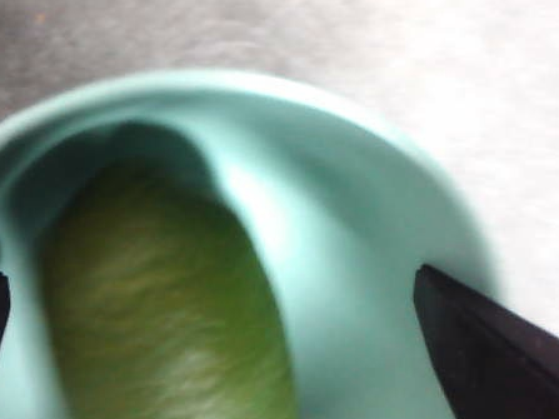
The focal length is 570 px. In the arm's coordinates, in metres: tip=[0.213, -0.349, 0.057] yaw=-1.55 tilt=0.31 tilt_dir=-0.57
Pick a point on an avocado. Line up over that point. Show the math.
Avocado: pixel (169, 337)
Spot straight below the gripper: (219, 284)
Error right in the image: about -0.012 m
Error up in the image: about -0.006 m
Image right, in the arm's axes = (cos(yaw), sin(yaw)) = (cos(-1.55), sin(-1.55)) = (0.021, -1.000)
Image up, in the arm's axes = (-sin(yaw), cos(yaw)) = (1.000, 0.021)
Move = error right * image right + error up * image up = -0.012 * (0.021, -1.000) + (-0.006) * (1.000, 0.021) = (-0.006, 0.012) m
Goal = tip + move = (0.213, -0.349) + (-0.006, 0.012) = (0.207, -0.337) m
Distance to move = sqrt((-0.006)^2 + 0.012^2) = 0.013 m
Lined up before the move (within 0.02 m)? 0.013 < 0.02, so yes
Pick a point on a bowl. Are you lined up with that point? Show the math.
Bowl: pixel (355, 224)
Spot straight below the gripper: (219, 284)
Error right in the image: about 0.039 m
Error up in the image: about 0.007 m
Image right, in the arm's axes = (cos(yaw), sin(yaw)) = (cos(-1.55), sin(-1.55)) = (0.021, -1.000)
Image up, in the arm's axes = (-sin(yaw), cos(yaw)) = (1.000, 0.021)
Move = error right * image right + error up * image up = 0.039 * (0.021, -1.000) + 0.007 * (1.000, 0.021) = (0.008, -0.039) m
Goal = tip + move = (0.213, -0.349) + (0.008, -0.039) = (0.221, -0.388) m
Distance to move = sqrt(0.008^2 + (-0.039)^2) = 0.040 m
Lined up (within 0.02 m)? 0.040 >= 0.02, so no
